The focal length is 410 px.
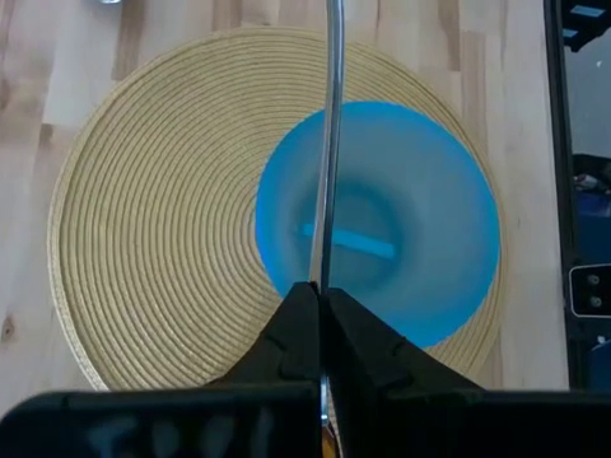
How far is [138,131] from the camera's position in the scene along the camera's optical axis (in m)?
0.317

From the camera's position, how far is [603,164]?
68.1 cm

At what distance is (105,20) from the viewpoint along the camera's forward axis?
0.329 meters

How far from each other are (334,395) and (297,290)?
0.026 metres

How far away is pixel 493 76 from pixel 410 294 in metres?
0.238

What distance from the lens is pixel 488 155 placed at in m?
0.385

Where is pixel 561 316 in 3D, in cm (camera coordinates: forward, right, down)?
(37.0, 22.6, 7.7)

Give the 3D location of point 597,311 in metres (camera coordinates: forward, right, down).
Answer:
(0.339, 0.235, 0.066)

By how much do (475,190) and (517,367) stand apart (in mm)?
162

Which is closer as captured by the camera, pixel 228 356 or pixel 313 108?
pixel 228 356

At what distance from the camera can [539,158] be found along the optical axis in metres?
0.397

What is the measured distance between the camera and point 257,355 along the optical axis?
0.222ft

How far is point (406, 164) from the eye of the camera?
322 millimetres

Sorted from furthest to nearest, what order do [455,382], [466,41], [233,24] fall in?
[466,41] > [233,24] > [455,382]

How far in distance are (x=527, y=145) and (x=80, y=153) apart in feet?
1.282

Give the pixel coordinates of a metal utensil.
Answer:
[327,152]

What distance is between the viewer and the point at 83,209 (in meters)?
0.296

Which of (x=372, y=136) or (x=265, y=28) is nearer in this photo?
(x=372, y=136)
